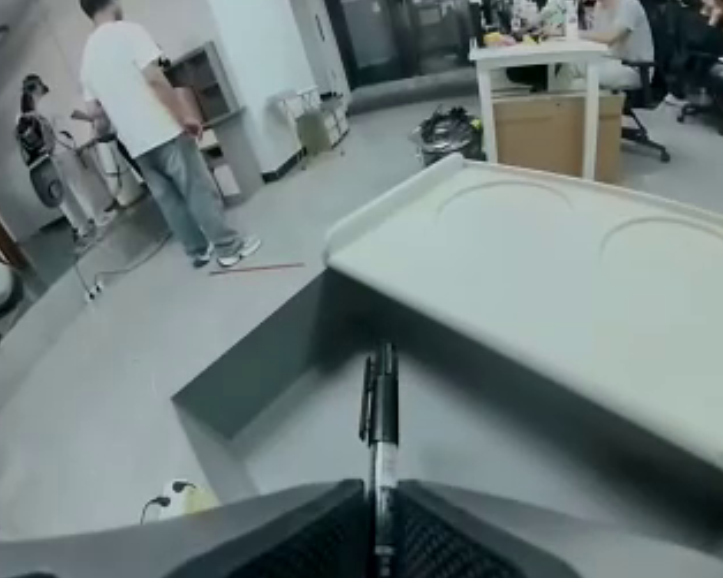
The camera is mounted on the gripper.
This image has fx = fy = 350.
In this image, which is closer: the spot at pixel x=346, y=143 or the spot at pixel x=109, y=360? the spot at pixel x=109, y=360
Estimate how far from the lens the spot at pixel x=424, y=12 is. Say it as you would aloud. three hundred seventy-nine centimetres
Which is nearer to the camera, would you say: the spot at pixel x=100, y=394 or the box located at x=268, y=390? the box located at x=268, y=390
